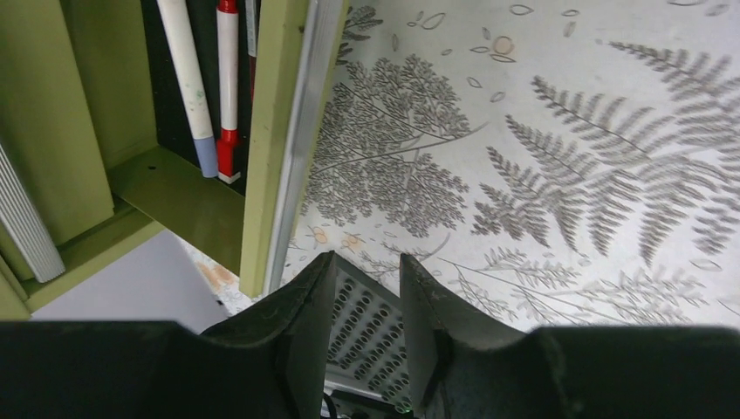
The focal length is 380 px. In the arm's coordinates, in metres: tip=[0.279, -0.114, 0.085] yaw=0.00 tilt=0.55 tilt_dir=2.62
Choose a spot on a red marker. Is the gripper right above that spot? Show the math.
Red marker: pixel (228, 87)
Spot straight below the gripper: (434, 176)
Error right in the image: about -0.114 m
Error up in the image: about 0.039 m
Image right, in the arm's axes = (cos(yaw), sin(yaw)) = (cos(0.00), sin(0.00)) = (1.000, 0.000)
Image up, in the arm's axes = (-sin(yaw), cos(yaw)) = (0.000, 1.000)
Move = error right * image right + error up * image up = -0.114 * (1.000, 0.000) + 0.039 * (0.000, 1.000) = (-0.114, 0.039) m
New position = tip + move = (0.279, -0.114) + (-0.114, 0.039) = (0.165, -0.075) m
Distance to move = sqrt((-0.114)^2 + 0.039^2) = 0.120 m
Lined up (within 0.02 m)? 0.120 >= 0.02, so no
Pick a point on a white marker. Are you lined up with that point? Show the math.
White marker: pixel (188, 78)
Spot straight below the gripper: (434, 176)
Error right in the image: about -0.145 m
Error up in the image: about 0.040 m
Image right, in the arm's axes = (cos(yaw), sin(yaw)) = (cos(0.00), sin(0.00)) = (1.000, 0.000)
Image up, in the arm's axes = (-sin(yaw), cos(yaw)) = (0.000, 1.000)
Move = error right * image right + error up * image up = -0.145 * (1.000, 0.000) + 0.040 * (0.000, 1.000) = (-0.145, 0.040) m
New position = tip + move = (0.279, -0.114) + (-0.145, 0.040) = (0.134, -0.074) m
Distance to move = sqrt((-0.145)^2 + 0.040^2) = 0.150 m
Lined up (within 0.02 m)? 0.150 >= 0.02, so no
